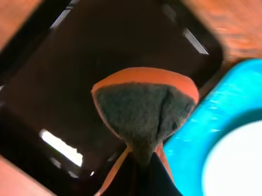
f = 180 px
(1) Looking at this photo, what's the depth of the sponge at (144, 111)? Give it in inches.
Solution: Looks like 3.0in.
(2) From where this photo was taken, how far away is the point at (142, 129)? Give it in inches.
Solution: About 3.0in.
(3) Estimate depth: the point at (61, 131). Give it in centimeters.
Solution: 25.0cm from the camera.
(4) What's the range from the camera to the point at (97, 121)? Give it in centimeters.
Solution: That's 24.7cm.
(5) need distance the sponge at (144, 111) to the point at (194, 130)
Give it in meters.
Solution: Around 0.198m.
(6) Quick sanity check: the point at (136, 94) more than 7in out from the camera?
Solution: no
